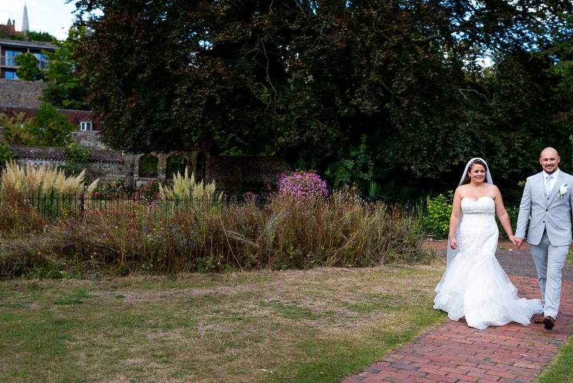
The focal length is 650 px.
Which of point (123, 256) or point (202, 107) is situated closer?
point (123, 256)

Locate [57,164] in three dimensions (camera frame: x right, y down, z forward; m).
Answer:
(-9.78, -1.16, 28.33)

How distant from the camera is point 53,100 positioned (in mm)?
57515

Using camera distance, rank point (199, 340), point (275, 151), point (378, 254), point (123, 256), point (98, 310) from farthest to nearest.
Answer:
point (275, 151), point (378, 254), point (123, 256), point (98, 310), point (199, 340)

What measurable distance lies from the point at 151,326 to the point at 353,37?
12620 mm

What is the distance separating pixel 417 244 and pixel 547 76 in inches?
451

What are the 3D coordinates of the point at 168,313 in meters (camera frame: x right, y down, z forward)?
(-1.28, 1.33, 7.17)

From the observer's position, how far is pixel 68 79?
5575cm

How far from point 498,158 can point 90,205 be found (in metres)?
11.9

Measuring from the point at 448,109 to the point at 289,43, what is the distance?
508 centimetres

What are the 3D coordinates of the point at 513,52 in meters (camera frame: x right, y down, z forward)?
(7.18, -4.39, 20.47)

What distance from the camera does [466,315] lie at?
7.09 meters

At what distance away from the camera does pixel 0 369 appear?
5.07 m

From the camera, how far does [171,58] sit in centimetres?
1833

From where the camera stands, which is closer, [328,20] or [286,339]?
[286,339]

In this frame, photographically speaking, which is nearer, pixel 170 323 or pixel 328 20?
pixel 170 323

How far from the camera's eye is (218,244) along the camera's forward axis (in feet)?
33.7

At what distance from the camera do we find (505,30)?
20163 millimetres

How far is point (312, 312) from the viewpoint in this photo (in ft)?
24.3

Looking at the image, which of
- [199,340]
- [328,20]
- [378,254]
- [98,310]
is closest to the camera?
[199,340]

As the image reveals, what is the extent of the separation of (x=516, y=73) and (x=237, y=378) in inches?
636

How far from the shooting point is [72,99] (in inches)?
2226

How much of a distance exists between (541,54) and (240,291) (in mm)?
15077
